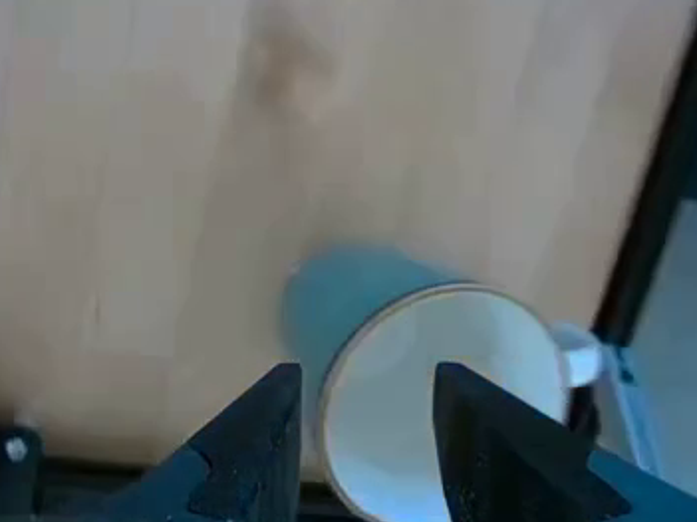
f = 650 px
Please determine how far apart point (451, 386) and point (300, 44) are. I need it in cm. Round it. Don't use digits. Twenty-five centimetres.
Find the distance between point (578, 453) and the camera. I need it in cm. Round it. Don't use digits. Seven centimetres.
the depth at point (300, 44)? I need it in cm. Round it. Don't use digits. Thirty-one centimetres.
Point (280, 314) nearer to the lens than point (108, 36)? No.
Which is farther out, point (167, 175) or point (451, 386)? Point (167, 175).
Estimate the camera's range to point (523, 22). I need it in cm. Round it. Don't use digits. Thirty-four centimetres.
